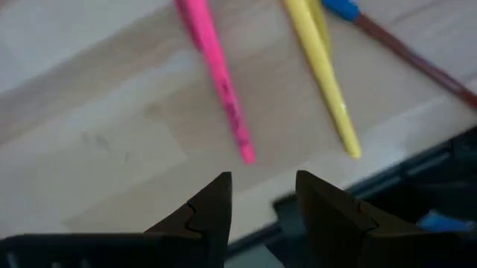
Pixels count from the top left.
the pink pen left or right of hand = left
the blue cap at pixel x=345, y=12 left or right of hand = right
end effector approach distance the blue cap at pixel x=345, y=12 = 8.3 cm
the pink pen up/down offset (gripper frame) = 6.3 cm up
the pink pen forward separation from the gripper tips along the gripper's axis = 7.1 cm
